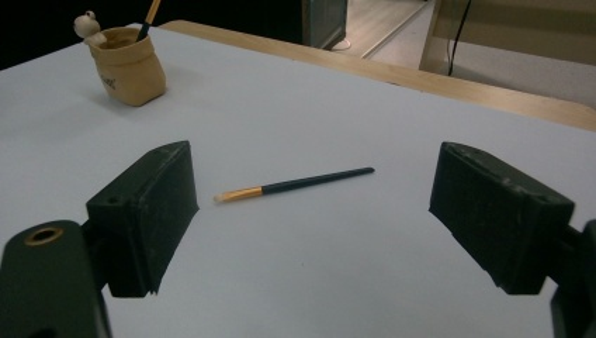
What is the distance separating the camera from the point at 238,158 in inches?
12.47

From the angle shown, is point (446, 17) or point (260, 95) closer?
point (260, 95)

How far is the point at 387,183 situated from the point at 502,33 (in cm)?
138.3

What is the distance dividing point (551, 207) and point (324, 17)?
1943 mm

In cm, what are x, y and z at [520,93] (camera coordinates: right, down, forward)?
(31.4, -10.5, 42.4)

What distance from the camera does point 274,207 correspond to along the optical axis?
0.878 feet

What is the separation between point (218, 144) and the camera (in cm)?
33.5

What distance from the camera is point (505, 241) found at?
69 millimetres

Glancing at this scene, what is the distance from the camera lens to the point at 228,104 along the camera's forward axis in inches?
15.48

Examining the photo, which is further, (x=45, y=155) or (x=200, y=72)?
(x=200, y=72)

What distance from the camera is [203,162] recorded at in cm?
31.4

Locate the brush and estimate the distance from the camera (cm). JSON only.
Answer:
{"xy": [294, 185], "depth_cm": 28.0}

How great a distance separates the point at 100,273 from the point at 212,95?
0.373 metres

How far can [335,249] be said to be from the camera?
235mm

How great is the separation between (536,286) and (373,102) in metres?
0.339

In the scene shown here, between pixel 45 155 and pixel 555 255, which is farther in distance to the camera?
pixel 45 155

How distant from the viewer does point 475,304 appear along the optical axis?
0.199 metres

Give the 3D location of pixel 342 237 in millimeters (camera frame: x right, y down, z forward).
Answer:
(36, 54, 242)
